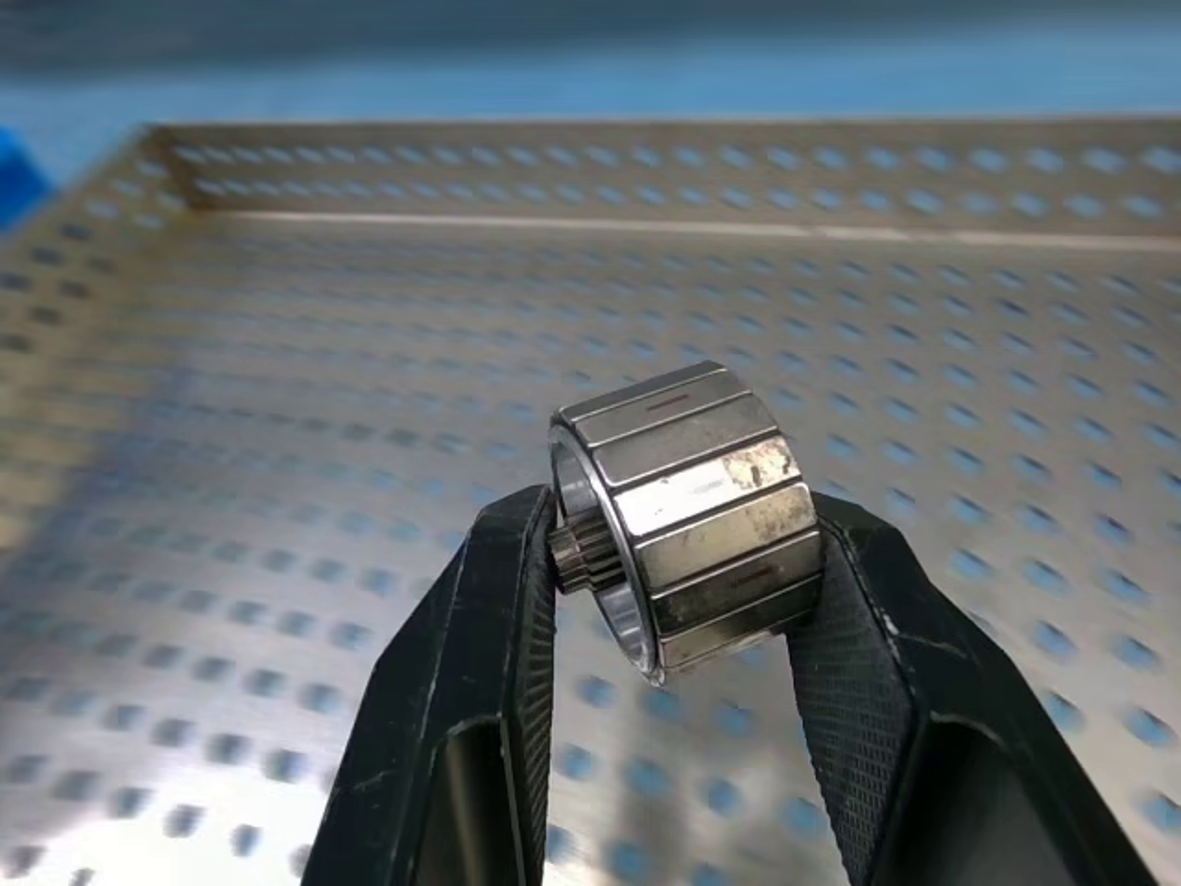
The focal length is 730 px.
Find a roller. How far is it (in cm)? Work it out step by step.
Position in the image: (689, 506)
Edges: (622, 390), (731, 651)
Size in the image = sqrt((731 - 622)^2 + (651 - 390)^2) = 283 px
True size ≈ 3.4 cm
Depth = focal length * true size / size in the image = 730 * 3.4 / 283 = 8.8 cm
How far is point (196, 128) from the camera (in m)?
0.278
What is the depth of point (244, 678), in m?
0.163
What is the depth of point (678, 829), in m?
0.131
